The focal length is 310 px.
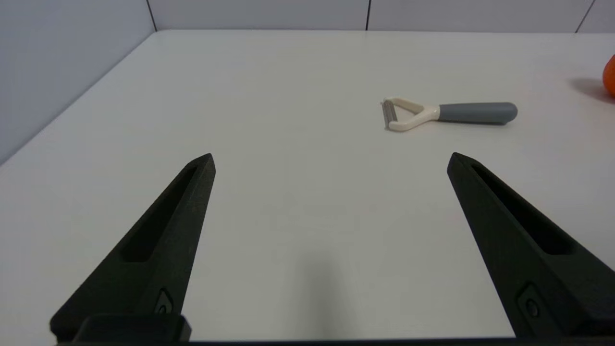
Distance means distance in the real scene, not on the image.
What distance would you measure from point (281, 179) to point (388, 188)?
96 mm

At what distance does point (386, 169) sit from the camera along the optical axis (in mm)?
292

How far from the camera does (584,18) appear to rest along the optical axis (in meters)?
0.58

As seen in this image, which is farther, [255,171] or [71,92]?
[71,92]

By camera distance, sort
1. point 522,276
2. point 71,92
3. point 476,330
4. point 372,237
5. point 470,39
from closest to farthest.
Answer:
1. point 522,276
2. point 476,330
3. point 372,237
4. point 71,92
5. point 470,39

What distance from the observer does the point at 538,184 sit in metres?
0.28

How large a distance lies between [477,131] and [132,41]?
0.54 m

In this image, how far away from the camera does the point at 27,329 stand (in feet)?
0.60

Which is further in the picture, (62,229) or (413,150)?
(413,150)

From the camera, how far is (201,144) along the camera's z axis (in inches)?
12.55

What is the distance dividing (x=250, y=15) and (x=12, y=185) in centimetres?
45.1

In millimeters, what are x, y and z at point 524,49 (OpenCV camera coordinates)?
(366, -221, 529)

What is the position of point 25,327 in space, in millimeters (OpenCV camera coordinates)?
(-172, 90, 185)

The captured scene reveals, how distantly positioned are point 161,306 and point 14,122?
0.37 m

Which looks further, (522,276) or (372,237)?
(372,237)

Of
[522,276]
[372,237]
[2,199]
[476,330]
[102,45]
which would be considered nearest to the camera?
[522,276]

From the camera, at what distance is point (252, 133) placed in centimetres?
33.5

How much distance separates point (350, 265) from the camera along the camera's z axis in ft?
0.71

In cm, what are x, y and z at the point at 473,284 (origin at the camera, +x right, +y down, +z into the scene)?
(10.9, 7.2, 20.7)

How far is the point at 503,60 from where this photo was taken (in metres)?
0.49

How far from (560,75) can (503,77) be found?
0.289 feet

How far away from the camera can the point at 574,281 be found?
0.221 feet

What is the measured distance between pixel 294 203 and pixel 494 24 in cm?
58.1
